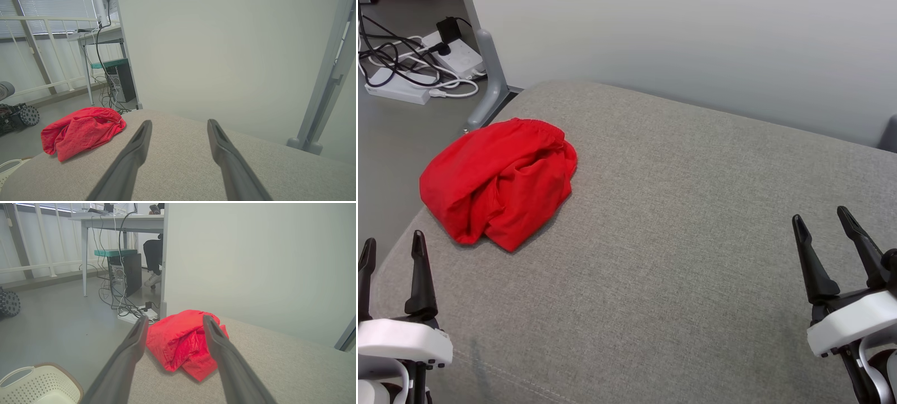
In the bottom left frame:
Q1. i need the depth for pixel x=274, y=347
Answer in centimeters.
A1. 36.6 centimeters

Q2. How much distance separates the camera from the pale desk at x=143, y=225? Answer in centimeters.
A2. 85.2 centimeters

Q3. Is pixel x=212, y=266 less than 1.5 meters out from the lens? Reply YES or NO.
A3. YES

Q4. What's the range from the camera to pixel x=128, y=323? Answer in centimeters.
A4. 109.5 centimeters

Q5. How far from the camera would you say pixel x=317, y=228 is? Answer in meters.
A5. 0.511 meters

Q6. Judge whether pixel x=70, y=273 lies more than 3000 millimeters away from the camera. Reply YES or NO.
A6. NO

